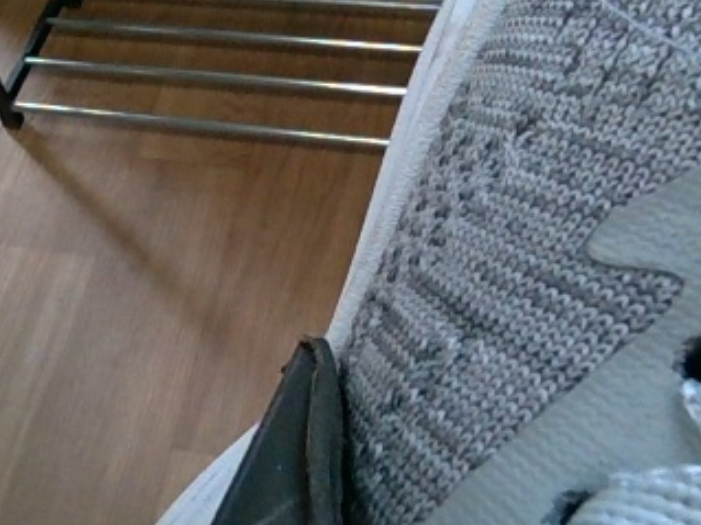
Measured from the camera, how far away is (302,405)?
0.082 m

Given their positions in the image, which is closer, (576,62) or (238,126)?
(576,62)

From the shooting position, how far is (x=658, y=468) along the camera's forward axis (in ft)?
0.219

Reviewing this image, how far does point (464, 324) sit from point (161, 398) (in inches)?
22.96

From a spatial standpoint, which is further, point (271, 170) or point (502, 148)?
point (271, 170)

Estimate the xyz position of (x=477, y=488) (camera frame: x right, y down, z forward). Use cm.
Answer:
(1.0, 1.8, 7.2)

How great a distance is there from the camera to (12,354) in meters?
0.655

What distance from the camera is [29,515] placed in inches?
23.25

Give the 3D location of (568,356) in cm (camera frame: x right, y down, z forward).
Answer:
(1.7, 0.7, 7.2)

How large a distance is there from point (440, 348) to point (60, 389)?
608mm

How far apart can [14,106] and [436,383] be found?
0.761 meters

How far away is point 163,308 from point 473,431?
2.052 feet

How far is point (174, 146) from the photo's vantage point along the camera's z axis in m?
0.781

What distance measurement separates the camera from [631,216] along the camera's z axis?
0.072 m

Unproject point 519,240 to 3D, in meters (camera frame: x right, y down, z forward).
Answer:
(0.014, -0.002, 0.078)

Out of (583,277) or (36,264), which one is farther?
(36,264)

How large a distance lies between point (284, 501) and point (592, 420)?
25mm

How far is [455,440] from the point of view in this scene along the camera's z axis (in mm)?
73

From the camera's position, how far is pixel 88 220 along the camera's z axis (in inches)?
28.69

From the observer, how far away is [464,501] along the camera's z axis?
71mm
